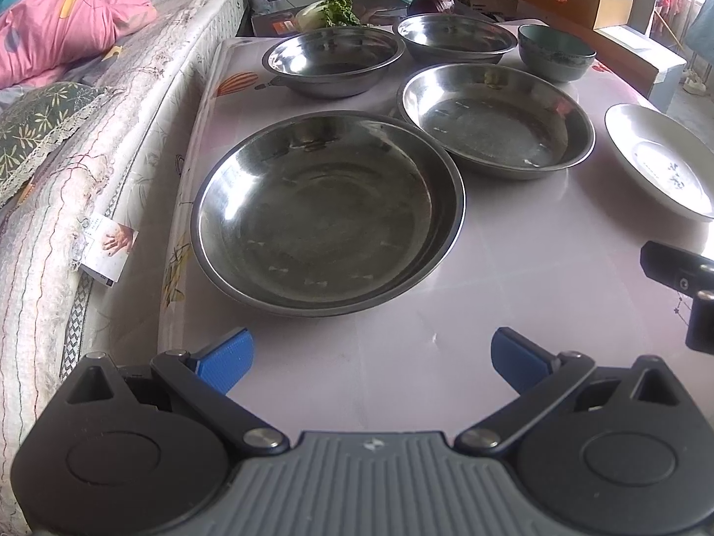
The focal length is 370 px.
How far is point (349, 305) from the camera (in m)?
0.20
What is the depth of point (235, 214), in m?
0.28
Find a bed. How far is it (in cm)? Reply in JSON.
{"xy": [97, 115], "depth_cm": 31.6}
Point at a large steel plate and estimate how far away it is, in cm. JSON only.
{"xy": [327, 211], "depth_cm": 28.6}
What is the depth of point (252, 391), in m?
0.20
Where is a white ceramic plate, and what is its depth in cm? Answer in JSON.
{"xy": [669, 168], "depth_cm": 30.6}
